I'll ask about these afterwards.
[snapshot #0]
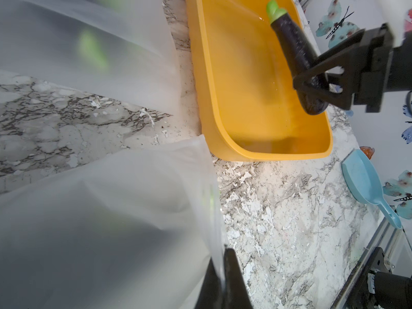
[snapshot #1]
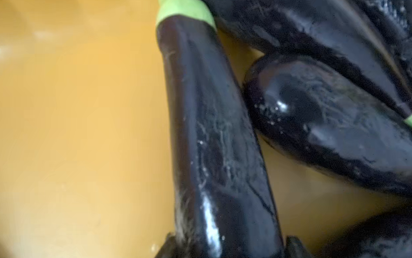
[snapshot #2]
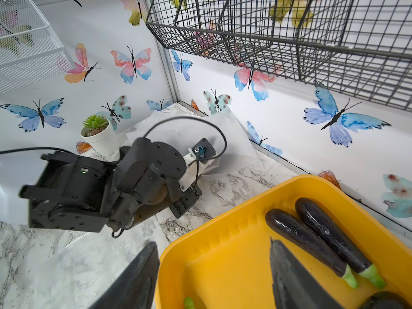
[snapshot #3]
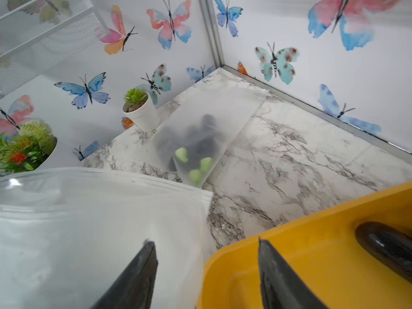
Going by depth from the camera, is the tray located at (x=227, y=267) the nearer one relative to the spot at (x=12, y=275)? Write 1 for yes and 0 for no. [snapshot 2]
1
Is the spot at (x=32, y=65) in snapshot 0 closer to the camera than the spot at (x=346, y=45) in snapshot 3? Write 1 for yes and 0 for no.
1
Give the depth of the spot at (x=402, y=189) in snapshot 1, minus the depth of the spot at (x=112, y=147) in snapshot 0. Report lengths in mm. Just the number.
-111
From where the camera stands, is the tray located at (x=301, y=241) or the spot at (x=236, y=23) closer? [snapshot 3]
tray located at (x=301, y=241)
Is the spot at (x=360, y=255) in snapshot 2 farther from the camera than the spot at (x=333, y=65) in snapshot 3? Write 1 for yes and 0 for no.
0
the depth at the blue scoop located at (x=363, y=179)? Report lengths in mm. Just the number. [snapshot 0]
459
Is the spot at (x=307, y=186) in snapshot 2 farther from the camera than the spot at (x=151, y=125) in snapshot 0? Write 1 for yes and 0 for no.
1
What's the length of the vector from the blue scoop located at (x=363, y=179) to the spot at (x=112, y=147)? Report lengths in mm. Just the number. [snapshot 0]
616
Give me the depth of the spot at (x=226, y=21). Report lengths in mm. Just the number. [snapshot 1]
96
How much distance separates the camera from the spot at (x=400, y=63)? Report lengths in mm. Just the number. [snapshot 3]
259
